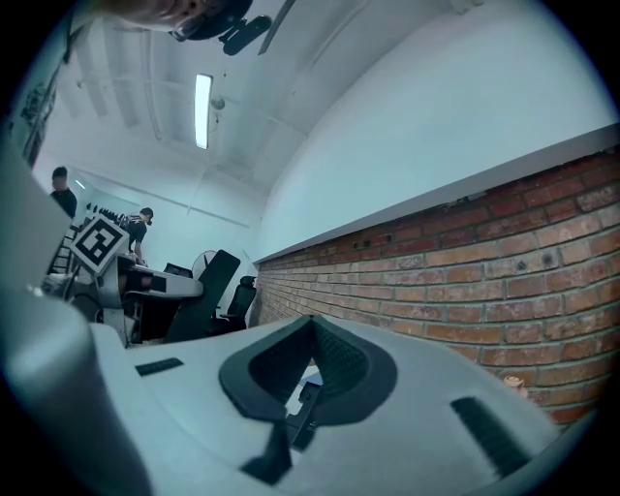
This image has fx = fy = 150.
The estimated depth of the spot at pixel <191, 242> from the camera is 2.25 meters.
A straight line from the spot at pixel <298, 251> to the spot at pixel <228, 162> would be 2.69 meters long.
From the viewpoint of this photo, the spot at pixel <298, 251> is 1.34 meters away.
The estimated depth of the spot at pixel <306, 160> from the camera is 1.50 meters.
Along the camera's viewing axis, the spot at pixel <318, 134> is 1.45 meters out.
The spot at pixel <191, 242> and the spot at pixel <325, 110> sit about 2.99 meters from each other.
